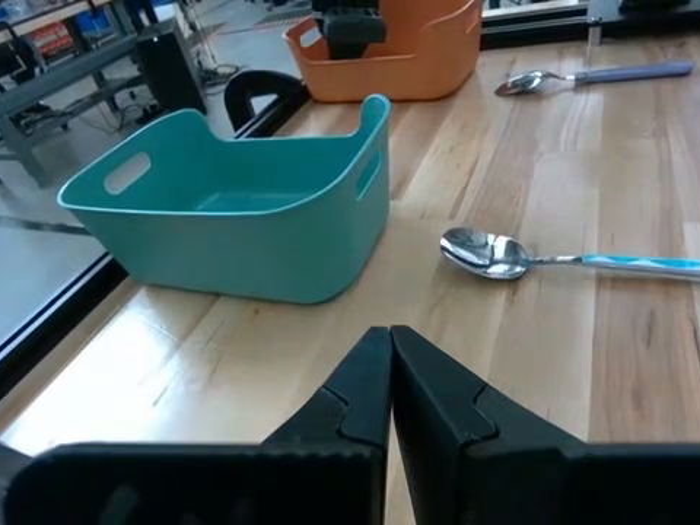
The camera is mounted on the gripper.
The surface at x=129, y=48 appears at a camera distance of 338.3 cm.
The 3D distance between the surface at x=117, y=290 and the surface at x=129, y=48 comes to 369.3 cm.
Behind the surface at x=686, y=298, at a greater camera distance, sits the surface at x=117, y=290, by 11.5 cm.
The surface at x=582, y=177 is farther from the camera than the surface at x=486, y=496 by 27.6 cm.
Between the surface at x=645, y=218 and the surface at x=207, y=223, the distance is 25.6 cm.
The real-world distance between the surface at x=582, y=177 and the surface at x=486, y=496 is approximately 32.5 cm.
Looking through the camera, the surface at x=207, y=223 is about 25.3 cm away.
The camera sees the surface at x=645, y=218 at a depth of 28.4 cm.
